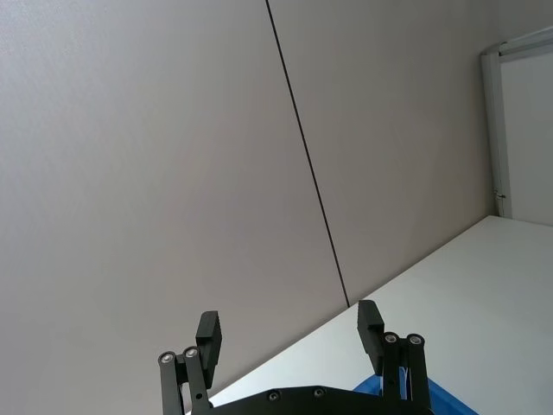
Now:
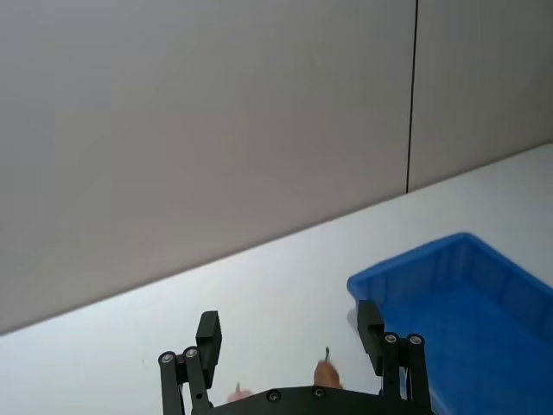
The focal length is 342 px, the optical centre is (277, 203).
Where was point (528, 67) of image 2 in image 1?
[425, 168]
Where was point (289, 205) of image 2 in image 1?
[224, 354]
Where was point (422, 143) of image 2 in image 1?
[350, 257]
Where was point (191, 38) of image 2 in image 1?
[82, 218]
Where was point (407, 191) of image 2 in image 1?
[349, 305]
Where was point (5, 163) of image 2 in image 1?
out of view
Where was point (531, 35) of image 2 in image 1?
[417, 143]
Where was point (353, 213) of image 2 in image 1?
[297, 344]
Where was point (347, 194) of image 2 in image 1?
[285, 325]
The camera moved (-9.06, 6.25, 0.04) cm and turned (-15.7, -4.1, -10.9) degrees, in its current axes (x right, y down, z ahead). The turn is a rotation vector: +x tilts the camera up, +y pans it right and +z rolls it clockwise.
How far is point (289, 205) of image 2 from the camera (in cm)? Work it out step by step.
In image 1: (224, 354)
Lens distortion: small
Without the rotation = (224, 354) rotated by (15.7, 4.1, 10.9) degrees = (235, 242)
Disparity in x = 235 - 289 = -54 px
Pixels from centre = 235 - 277 = -42 px
Depth = (focal length · move right - pixels from centre · move ahead) / disparity = (342 · (-9.06) - (-42) · 0.04) / (-54) = (-3098.52 - (-1.68)) / (-54) = -3096.84 / (-54) = 57.3 cm
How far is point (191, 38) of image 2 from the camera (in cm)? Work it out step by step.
In image 1: (82, 218)
Lens distortion: small
Without the rotation = (82, 218) rotated by (15.7, 4.1, 10.9) degrees = (116, 89)
Disparity in x = 116 - 191 = -75 px
Pixels from centre = 116 - 277 = -161 px
Depth = (focal length · move right - pixels from centre · move ahead) / disparity = (342 · (-9.06) - (-161) · 0.04) / (-75) = (-3098.52 - (-6.44)) / (-75) = -3092.08 / (-75) = 41.2 cm
